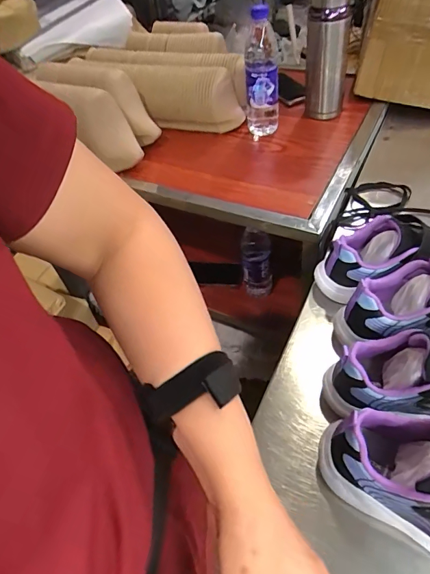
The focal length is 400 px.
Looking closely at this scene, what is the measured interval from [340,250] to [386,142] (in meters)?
0.442

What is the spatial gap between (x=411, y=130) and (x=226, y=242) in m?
0.470

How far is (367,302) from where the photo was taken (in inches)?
17.56

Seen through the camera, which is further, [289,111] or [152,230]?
[289,111]

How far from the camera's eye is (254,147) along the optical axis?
2.692ft

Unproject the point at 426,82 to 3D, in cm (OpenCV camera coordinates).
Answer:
(44.4, -43.0, 81.2)

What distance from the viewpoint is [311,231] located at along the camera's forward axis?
2.009ft

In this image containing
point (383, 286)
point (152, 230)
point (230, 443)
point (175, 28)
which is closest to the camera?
point (230, 443)

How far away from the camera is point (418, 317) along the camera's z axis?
43.4 centimetres

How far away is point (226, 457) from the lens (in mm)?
245

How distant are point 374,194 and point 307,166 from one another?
133 mm

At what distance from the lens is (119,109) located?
0.770m

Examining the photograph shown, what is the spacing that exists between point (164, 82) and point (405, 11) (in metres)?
0.478

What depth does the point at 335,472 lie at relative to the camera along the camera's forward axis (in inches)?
15.32

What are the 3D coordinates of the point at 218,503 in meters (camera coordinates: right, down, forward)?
(0.002, 0.126, 0.240)

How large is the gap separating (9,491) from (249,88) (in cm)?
77.1

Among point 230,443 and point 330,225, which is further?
point 330,225

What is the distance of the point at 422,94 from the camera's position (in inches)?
33.13

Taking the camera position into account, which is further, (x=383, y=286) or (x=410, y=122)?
(x=410, y=122)

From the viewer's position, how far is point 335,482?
39.2 cm

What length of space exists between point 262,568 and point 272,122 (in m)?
0.793

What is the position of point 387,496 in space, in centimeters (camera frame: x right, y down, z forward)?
(14.6, 17.7, 34.4)

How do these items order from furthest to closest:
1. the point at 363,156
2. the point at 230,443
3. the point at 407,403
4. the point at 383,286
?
1. the point at 363,156
2. the point at 383,286
3. the point at 407,403
4. the point at 230,443
